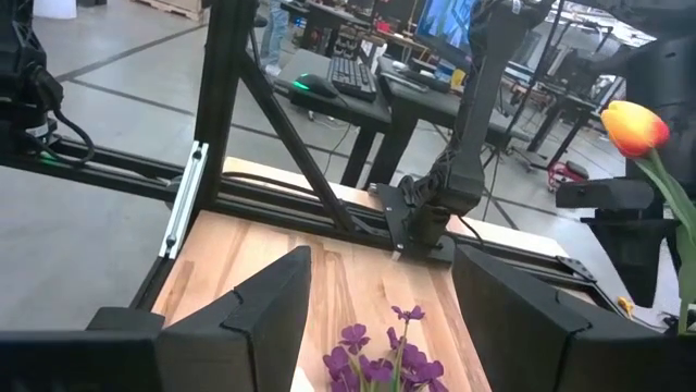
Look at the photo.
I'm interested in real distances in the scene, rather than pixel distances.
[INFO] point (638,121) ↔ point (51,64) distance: 337 cm.
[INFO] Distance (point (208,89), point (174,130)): 217 cm.
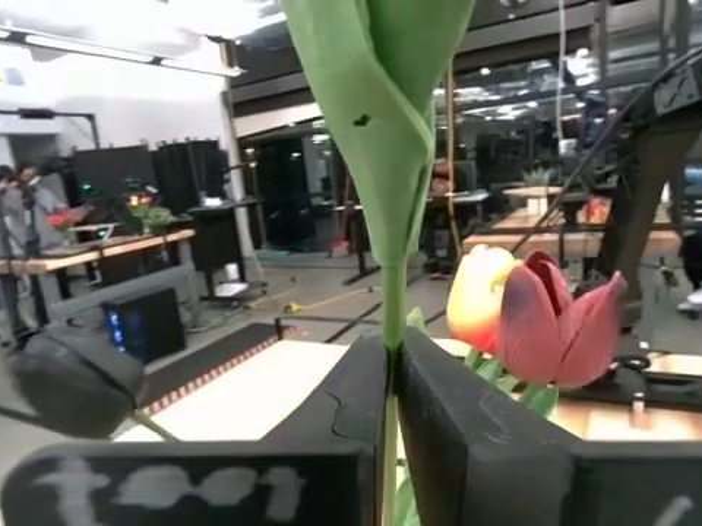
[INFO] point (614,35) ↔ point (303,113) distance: 301 cm.
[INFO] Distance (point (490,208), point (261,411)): 361 cm.
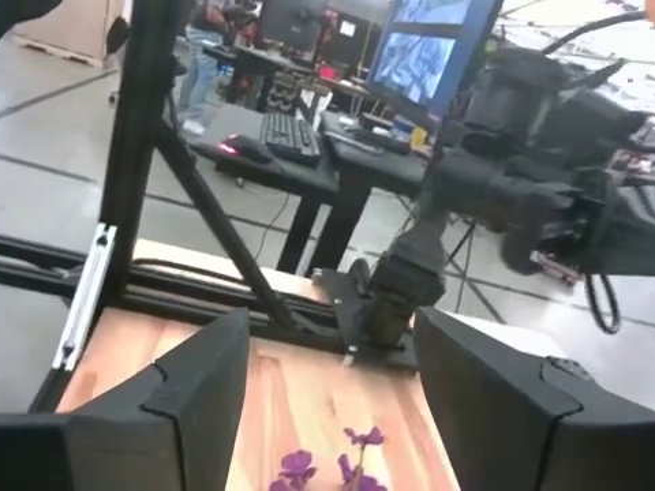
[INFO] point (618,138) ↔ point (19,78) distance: 484 cm.
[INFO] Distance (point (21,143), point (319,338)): 297 cm.
